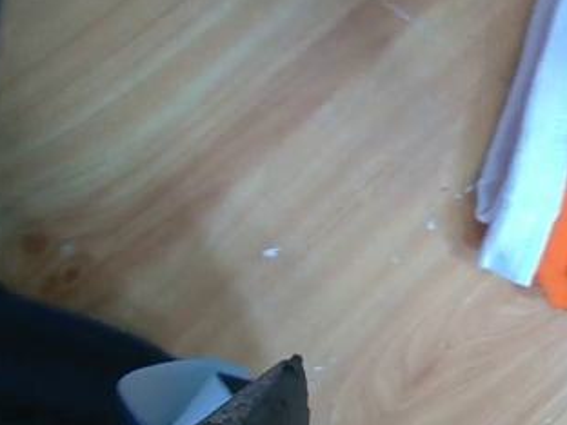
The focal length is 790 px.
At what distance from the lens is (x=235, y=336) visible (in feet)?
0.744

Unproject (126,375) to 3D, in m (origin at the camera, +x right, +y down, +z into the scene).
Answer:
(-0.037, 0.040, 0.202)

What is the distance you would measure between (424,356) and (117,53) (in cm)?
12.4

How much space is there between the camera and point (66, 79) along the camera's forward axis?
7.83 inches

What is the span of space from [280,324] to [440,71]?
85 mm

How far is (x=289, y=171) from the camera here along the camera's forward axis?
0.217 metres

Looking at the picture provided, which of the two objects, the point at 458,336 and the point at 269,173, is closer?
the point at 269,173

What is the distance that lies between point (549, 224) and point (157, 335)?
0.113 metres

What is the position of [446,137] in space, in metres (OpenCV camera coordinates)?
(0.047, -0.022, 0.225)

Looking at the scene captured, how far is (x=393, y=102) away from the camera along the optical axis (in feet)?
0.718

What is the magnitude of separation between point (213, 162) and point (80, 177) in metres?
0.032

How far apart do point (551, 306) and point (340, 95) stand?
102mm

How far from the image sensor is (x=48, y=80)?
0.651 feet

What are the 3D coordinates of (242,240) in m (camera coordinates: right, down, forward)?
(-0.010, 0.008, 0.220)

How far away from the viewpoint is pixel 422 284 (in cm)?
23.6

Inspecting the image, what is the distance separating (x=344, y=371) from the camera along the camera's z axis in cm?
23.8

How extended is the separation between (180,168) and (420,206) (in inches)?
2.68

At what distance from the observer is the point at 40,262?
0.687ft

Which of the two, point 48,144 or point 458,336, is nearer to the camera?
point 48,144

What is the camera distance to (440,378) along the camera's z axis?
24.8cm
